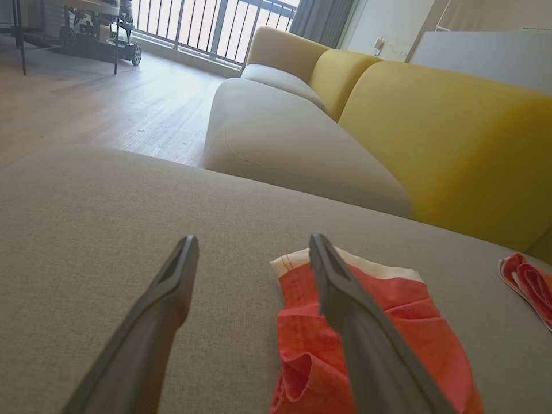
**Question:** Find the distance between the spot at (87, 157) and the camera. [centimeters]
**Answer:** I'd estimate 38.5 cm.

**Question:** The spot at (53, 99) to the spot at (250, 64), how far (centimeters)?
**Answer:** Looks like 169.4 cm.

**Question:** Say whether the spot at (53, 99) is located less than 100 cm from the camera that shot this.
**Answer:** No.

